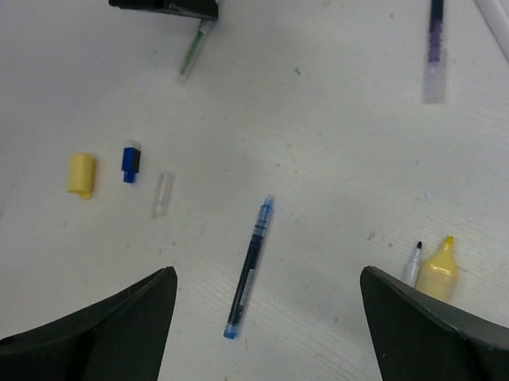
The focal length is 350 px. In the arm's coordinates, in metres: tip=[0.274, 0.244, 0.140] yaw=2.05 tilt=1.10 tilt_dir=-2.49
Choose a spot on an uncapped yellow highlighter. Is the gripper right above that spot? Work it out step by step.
Uncapped yellow highlighter: pixel (439, 269)
Spot straight below the gripper: (322, 272)
Offset right in the image ~ 0.082 m
Offset up in the image ~ 0.000 m
Image right, in the arm's axes = (cos(yaw), sin(yaw)) = (cos(2.05), sin(2.05)) = (-0.461, 0.887)
Image up, in the arm's axes = (-sin(yaw), cos(yaw)) = (-0.887, -0.461)
Move = offset right * image right + offset up * image up = 0.082 * (-0.461, 0.887) + 0.000 * (-0.887, -0.461) = (-0.038, 0.073) m
New position = tip + move = (0.274, 0.244) + (-0.038, 0.073) = (0.236, 0.317) m
Length of the move = sqrt((-0.038)**2 + 0.073**2) = 0.082 m
Lined up (within 0.02 m)? 0.082 >= 0.02, so no
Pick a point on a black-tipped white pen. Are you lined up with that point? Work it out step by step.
Black-tipped white pen: pixel (412, 261)
Spot straight below the gripper: (322, 272)
Offset right in the image ~ 0.065 m
Offset up in the image ~ 0.007 m
Image right, in the arm's axes = (cos(yaw), sin(yaw)) = (cos(2.05), sin(2.05)) = (-0.461, 0.887)
Image up, in the arm's axes = (-sin(yaw), cos(yaw)) = (-0.887, -0.461)
Move = offset right * image right + offset up * image up = 0.065 * (-0.461, 0.887) + 0.007 * (-0.887, -0.461) = (-0.036, 0.054) m
New position = tip + move = (0.274, 0.244) + (-0.036, 0.054) = (0.238, 0.298) m
Length of the move = sqrt((-0.036)**2 + 0.054**2) = 0.065 m
Lined up (within 0.02 m)? 0.065 >= 0.02, so no
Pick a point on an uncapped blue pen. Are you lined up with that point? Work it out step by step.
Uncapped blue pen: pixel (248, 266)
Spot straight below the gripper: (322, 272)
Offset right in the image ~ -0.059 m
Offset up in the image ~ 0.005 m
Image right, in the arm's axes = (cos(yaw), sin(yaw)) = (cos(2.05), sin(2.05)) = (-0.461, 0.887)
Image up, in the arm's axes = (-sin(yaw), cos(yaw)) = (-0.887, -0.461)
Move = offset right * image right + offset up * image up = -0.059 * (-0.461, 0.887) + 0.005 * (-0.887, -0.461) = (0.023, -0.055) m
New position = tip + move = (0.274, 0.244) + (0.023, -0.055) = (0.297, 0.189) m
Length of the move = sqrt(0.023**2 + (-0.055)**2) = 0.060 m
Lined up (within 0.02 m)? 0.060 >= 0.02, so no
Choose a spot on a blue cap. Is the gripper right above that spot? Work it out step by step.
Blue cap: pixel (129, 163)
Spot straight below the gripper: (322, 272)
Offset right in the image ~ -0.178 m
Offset up in the image ~ 0.104 m
Image right, in the arm's axes = (cos(yaw), sin(yaw)) = (cos(2.05), sin(2.05)) = (-0.461, 0.887)
Image up, in the arm's axes = (-sin(yaw), cos(yaw)) = (-0.887, -0.461)
Move = offset right * image right + offset up * image up = -0.178 * (-0.461, 0.887) + 0.104 * (-0.887, -0.461) = (-0.010, -0.206) m
New position = tip + move = (0.274, 0.244) + (-0.010, -0.206) = (0.264, 0.038) m
Length of the move = sqrt((-0.010)**2 + (-0.206)**2) = 0.206 m
Lined up (within 0.02 m)? 0.206 >= 0.02, so no
